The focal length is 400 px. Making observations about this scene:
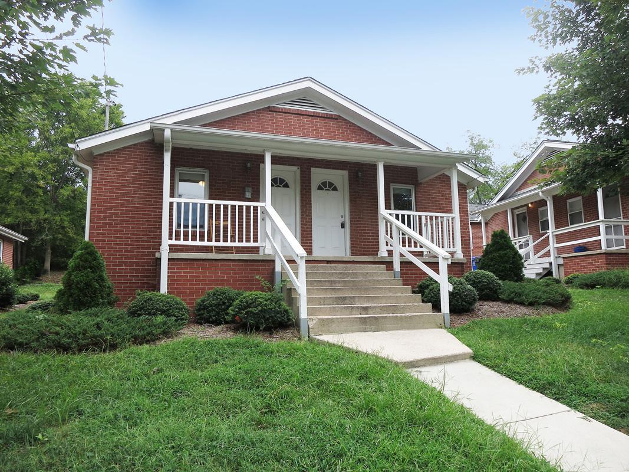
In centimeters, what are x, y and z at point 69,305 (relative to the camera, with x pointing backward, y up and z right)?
(-619, -107, -378)

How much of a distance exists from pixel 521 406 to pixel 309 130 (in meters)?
7.95

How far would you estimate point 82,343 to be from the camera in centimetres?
456

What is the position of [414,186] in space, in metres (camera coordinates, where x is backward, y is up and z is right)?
(-10.54, 1.31, 2.64)

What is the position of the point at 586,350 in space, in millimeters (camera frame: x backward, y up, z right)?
(-4652, -1331, 3162)

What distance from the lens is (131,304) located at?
6043 millimetres

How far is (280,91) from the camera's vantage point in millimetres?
9656

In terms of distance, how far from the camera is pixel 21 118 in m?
5.36

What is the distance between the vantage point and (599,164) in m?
6.30

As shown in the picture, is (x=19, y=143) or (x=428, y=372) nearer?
(x=428, y=372)

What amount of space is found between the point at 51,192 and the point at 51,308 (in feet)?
71.5

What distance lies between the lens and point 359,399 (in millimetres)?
3178

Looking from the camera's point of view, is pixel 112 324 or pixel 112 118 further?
pixel 112 118

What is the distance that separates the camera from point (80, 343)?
456 cm

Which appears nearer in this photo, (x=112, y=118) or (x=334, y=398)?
(x=334, y=398)

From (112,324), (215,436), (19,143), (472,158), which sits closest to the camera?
(215,436)

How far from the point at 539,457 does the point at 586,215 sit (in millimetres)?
14758

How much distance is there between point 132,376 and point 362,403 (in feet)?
7.11

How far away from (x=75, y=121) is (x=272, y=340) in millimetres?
7452

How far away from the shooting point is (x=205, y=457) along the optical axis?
249 centimetres

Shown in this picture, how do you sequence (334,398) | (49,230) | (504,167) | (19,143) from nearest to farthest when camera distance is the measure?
(334,398) < (19,143) < (49,230) < (504,167)

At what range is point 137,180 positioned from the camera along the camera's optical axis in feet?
27.2

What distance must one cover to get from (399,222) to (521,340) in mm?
3574
